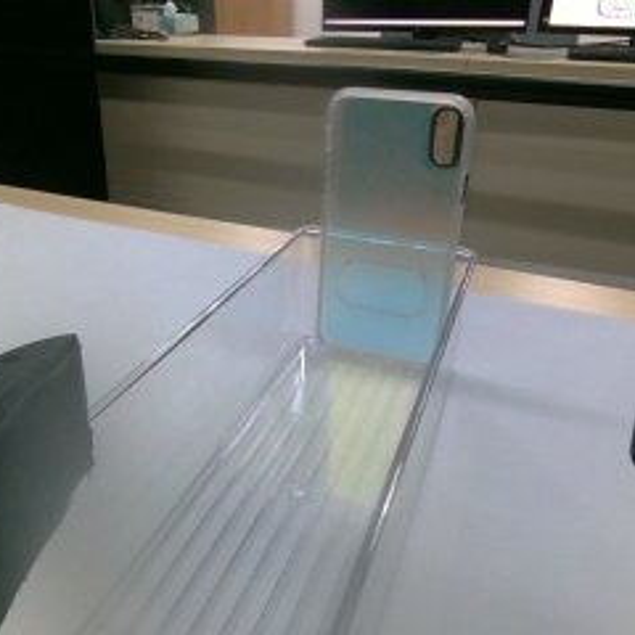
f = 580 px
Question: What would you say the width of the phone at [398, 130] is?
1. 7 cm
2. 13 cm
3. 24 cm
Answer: 1

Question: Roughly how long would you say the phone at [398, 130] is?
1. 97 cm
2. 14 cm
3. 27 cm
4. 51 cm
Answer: 2

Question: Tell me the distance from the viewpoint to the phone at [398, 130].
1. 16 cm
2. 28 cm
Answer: 2

